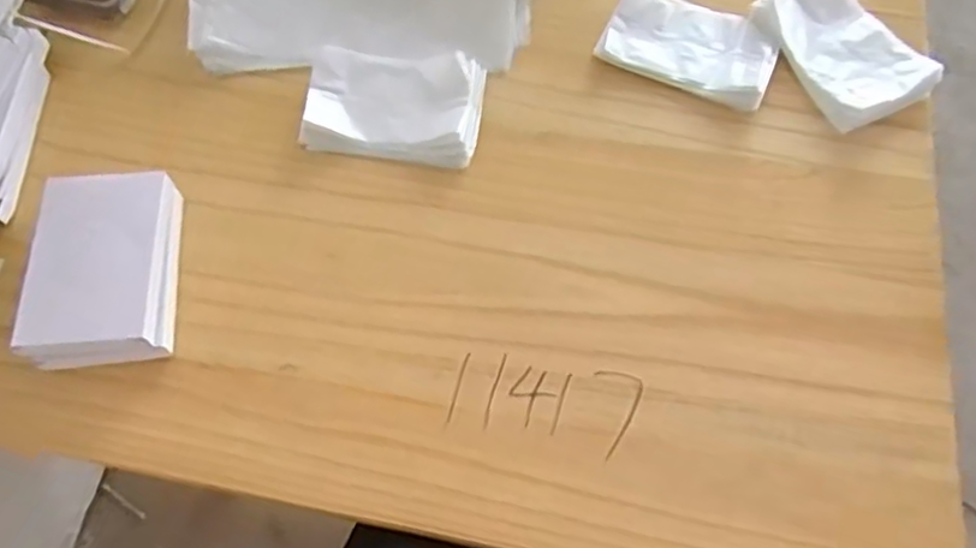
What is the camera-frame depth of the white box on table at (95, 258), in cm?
52.5
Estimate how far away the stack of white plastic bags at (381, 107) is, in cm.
59.2
